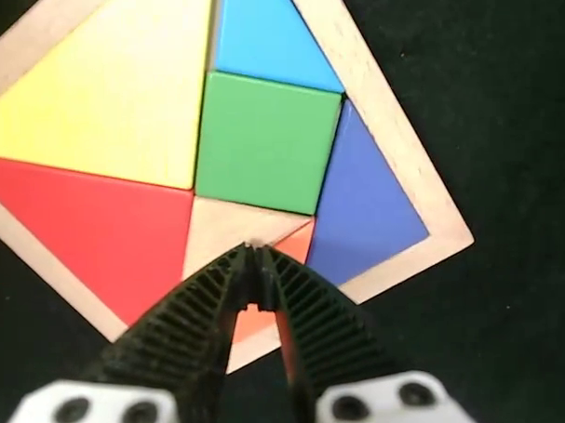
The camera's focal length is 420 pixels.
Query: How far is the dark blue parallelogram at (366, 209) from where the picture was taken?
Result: 0.125 m.
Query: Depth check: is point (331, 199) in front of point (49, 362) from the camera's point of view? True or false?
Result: True.
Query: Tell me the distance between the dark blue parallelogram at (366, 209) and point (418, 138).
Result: 0.026 m.
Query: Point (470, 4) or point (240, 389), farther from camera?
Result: Point (240, 389).
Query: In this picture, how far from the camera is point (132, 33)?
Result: 0.108 m.
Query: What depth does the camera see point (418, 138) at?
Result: 0.124 m.
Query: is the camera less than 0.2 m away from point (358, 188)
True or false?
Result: True.
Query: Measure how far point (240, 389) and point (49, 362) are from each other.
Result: 0.070 m.
